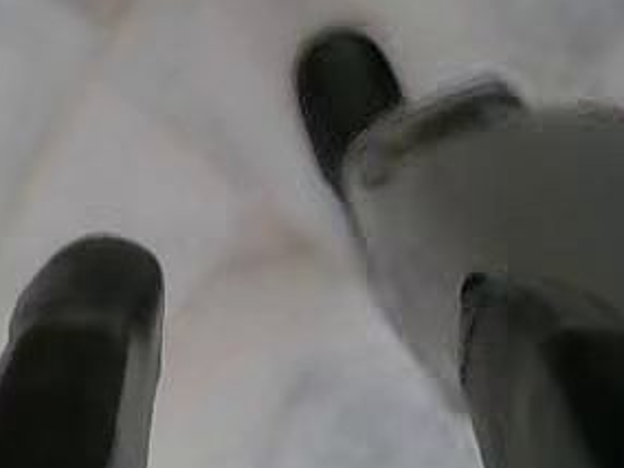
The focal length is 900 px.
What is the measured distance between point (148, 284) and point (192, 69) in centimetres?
53.0

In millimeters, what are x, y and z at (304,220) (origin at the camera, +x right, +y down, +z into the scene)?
(-6, -9, 629)

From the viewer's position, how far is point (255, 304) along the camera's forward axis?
0.638 meters

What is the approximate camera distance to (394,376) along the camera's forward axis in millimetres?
651

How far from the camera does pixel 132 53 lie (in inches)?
23.72

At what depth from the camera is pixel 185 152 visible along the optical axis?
0.616 m

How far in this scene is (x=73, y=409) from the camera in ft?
0.214

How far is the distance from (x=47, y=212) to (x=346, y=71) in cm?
22.9

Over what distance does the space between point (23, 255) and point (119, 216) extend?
7.5 centimetres

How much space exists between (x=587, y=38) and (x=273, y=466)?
0.371 metres

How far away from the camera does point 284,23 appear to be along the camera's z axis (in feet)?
1.981

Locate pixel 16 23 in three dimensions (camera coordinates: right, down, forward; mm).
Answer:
(-203, -145, 596)

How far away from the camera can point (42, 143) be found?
60.8cm

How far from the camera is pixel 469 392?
0.356 ft

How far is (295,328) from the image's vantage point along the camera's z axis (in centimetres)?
64.2

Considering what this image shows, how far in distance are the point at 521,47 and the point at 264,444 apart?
0.332 meters

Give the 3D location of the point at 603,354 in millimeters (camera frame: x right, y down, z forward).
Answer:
(24, 10, 77)
